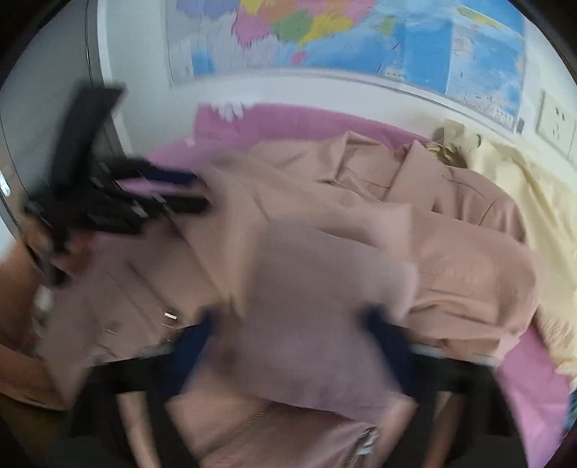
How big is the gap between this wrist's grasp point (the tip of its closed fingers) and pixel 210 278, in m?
0.086

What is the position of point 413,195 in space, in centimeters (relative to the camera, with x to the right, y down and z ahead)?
(13.8, -5.9, 21.7)

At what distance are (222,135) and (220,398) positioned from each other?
587 mm

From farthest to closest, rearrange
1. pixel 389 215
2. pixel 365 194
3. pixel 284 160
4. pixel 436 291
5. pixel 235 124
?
pixel 235 124, pixel 284 160, pixel 365 194, pixel 389 215, pixel 436 291

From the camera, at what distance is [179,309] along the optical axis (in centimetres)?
16.4

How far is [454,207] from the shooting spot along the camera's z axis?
0.189m

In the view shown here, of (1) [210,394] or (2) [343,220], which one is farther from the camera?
(2) [343,220]

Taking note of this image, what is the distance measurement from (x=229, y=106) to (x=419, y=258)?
1.778 feet

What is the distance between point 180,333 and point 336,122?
40.9cm

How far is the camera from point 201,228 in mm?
196

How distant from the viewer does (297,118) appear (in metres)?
0.394

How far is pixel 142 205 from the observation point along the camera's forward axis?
13.4 cm

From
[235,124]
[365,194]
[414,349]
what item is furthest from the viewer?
[235,124]

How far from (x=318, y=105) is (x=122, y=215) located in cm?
39.7

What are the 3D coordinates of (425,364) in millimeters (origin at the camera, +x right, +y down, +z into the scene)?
(48, 41, 60)

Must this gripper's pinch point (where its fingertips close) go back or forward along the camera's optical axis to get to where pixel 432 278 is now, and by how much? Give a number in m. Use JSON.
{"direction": "forward", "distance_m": 0.029}

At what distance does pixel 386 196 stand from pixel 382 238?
8.6 centimetres

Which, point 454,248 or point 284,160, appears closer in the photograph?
point 454,248

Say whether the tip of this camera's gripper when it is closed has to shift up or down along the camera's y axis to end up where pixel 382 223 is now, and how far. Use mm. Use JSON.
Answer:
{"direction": "up", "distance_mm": 59}

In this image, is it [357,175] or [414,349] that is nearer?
[414,349]

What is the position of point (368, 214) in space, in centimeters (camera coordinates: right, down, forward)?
(6.8, -3.0, 18.6)

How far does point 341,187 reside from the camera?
10.58 inches

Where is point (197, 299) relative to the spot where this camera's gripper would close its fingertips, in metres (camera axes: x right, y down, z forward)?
(-0.078, 0.006, 0.040)

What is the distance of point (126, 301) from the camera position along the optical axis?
16.4cm

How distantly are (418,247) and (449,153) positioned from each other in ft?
0.578

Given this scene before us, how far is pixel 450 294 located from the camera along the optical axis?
0.142 meters

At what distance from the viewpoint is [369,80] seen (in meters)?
0.281
